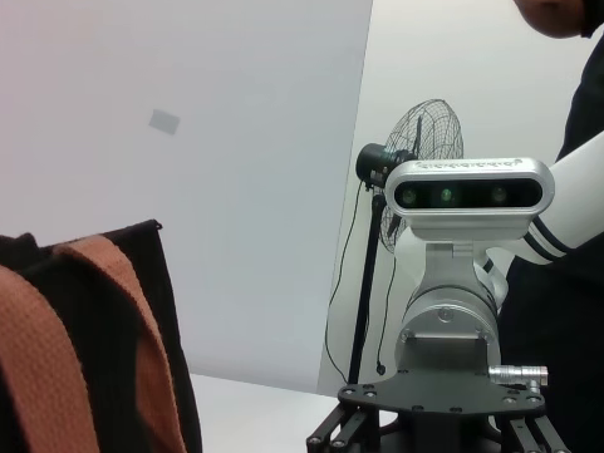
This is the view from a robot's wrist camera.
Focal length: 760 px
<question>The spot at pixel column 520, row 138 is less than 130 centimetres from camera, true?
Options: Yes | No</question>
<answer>No</answer>
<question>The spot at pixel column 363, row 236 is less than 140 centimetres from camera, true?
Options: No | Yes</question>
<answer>No</answer>
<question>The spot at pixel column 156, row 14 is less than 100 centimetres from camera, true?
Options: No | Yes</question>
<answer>Yes</answer>
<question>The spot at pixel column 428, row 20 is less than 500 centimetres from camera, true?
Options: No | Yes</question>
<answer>Yes</answer>
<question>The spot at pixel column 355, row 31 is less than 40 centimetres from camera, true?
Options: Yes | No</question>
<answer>No</answer>
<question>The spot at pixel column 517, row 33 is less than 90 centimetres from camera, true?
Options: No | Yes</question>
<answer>No</answer>
